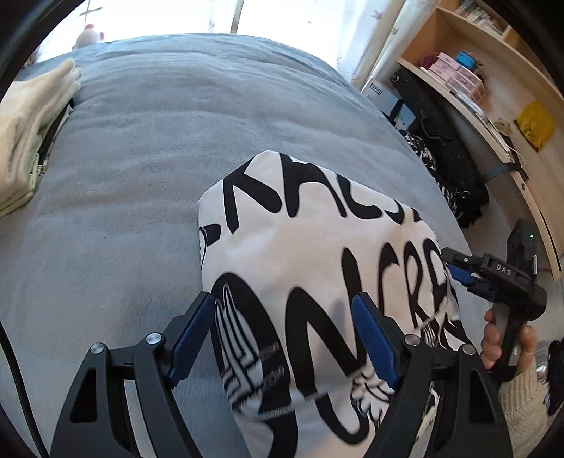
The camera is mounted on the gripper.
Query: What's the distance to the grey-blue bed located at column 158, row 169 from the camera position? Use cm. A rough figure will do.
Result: 19 cm
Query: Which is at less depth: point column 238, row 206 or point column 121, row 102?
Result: point column 238, row 206
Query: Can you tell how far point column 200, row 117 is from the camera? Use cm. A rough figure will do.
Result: 25 cm
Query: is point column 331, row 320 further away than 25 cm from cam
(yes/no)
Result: no
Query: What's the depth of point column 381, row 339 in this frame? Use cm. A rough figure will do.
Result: 8 cm
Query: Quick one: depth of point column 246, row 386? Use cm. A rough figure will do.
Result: 10 cm
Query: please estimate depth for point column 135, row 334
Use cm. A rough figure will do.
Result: 12 cm
